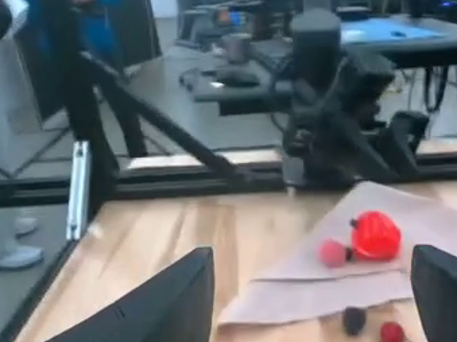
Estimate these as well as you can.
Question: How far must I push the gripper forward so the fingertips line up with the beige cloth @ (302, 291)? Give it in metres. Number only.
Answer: 0.325

